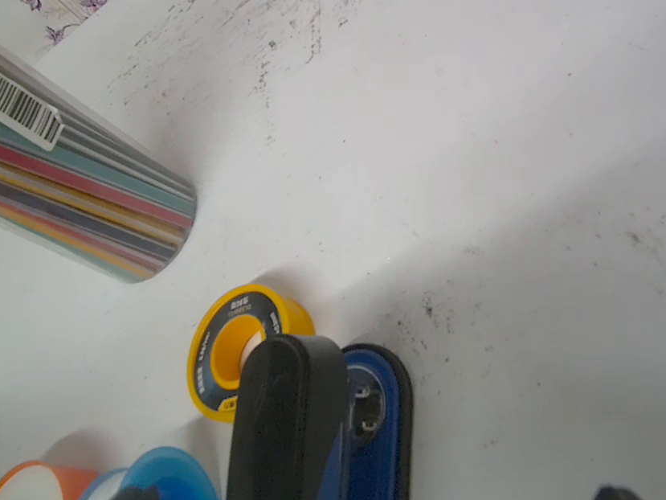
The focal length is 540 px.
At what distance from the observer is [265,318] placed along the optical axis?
0.756ft

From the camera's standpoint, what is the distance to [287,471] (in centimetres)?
15.4

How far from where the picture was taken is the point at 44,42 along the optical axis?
1.882 feet

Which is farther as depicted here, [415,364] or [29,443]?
[29,443]

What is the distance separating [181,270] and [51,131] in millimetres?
93

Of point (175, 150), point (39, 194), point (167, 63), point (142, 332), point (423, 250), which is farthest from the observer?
point (167, 63)

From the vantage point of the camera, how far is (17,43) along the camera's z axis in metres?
0.57

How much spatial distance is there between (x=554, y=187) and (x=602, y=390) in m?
0.07

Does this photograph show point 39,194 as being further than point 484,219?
Yes

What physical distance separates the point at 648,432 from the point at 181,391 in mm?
197

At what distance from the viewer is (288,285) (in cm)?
25.5

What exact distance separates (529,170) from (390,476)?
119 mm

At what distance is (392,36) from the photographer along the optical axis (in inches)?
11.14

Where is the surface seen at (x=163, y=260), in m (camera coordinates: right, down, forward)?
(-0.092, 0.005, 0.304)

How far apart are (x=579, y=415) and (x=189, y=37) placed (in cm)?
35.5

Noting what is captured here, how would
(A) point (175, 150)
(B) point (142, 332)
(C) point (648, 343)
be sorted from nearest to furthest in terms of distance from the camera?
(C) point (648, 343), (B) point (142, 332), (A) point (175, 150)

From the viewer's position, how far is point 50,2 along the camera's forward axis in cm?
54.6

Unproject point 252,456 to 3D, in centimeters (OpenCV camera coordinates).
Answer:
(-2.2, 5.4, 16.1)

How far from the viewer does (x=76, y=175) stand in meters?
0.26

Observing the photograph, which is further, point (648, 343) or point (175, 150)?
point (175, 150)

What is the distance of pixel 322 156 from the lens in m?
0.28

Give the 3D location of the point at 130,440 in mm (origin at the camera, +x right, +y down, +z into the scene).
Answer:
(-96, 84, 272)

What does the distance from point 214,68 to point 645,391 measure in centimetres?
30.7
